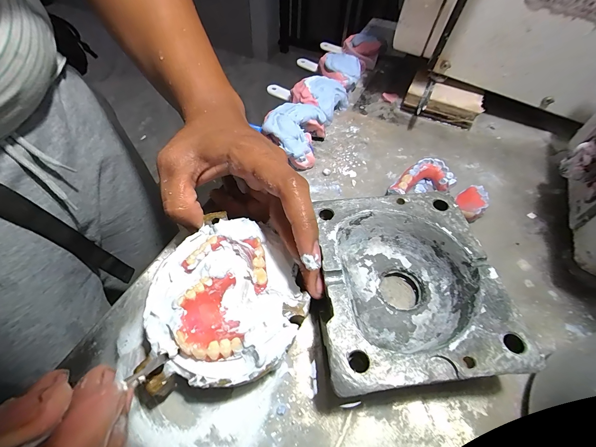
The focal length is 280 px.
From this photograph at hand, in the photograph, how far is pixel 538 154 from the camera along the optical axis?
1.066ft

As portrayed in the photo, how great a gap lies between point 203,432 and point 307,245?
4.76 inches

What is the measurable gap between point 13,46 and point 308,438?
1.276 ft

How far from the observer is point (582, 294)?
0.220 m

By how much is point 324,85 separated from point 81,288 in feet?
1.372

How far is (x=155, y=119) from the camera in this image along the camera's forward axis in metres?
1.775

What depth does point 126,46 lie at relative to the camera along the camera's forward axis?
0.274 metres

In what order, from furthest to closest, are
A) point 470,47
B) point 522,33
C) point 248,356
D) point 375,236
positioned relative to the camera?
point 470,47 > point 522,33 > point 375,236 > point 248,356

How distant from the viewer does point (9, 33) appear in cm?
24.7

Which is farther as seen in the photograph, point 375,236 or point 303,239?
point 375,236

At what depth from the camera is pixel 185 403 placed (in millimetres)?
168

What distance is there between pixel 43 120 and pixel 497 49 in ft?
1.696

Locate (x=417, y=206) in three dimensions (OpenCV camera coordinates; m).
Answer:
(0.091, -0.013, 0.214)

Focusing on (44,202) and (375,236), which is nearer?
(375,236)

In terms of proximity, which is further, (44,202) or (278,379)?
(44,202)

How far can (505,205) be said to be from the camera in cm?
27.5

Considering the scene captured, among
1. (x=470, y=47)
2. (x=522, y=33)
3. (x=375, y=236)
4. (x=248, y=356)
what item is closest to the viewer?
(x=248, y=356)

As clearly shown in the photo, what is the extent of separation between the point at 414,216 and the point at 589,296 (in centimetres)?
15.2

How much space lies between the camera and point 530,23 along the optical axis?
0.276 meters

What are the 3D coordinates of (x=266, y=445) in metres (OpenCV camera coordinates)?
(-0.018, 0.125, 0.159)

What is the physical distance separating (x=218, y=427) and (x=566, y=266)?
287mm

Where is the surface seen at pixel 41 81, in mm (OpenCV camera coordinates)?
(-255, -140, 281)

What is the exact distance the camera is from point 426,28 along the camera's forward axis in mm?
301
